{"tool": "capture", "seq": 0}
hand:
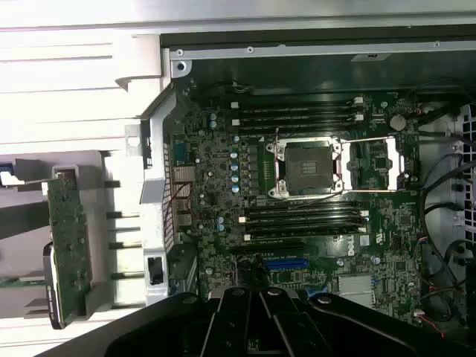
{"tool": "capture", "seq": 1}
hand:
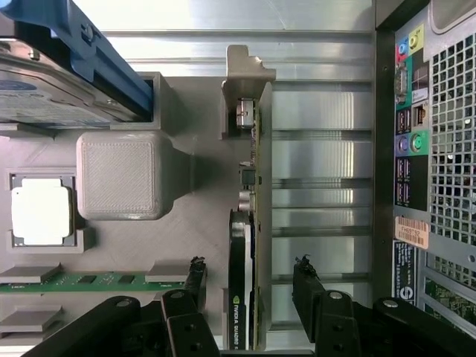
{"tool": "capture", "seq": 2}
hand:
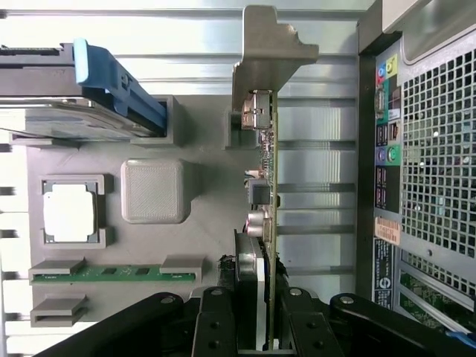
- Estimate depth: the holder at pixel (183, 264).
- 255mm
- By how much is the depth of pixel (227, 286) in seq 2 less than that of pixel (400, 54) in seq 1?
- 93mm
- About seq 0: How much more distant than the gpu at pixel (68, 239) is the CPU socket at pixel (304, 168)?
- 48mm
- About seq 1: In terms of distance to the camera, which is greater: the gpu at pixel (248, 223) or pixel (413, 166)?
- pixel (413, 166)
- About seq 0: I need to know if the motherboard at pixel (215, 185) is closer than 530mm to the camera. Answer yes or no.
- yes
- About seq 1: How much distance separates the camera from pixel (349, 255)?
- 242mm
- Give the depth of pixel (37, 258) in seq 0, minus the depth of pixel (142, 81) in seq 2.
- 100mm
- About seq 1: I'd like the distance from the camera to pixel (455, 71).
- 163mm
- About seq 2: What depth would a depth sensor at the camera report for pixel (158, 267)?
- 261mm
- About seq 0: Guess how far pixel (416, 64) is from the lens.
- 254mm
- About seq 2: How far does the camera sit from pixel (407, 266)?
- 242mm
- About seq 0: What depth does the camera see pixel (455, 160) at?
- 373mm
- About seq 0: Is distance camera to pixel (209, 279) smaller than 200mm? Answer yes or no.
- no
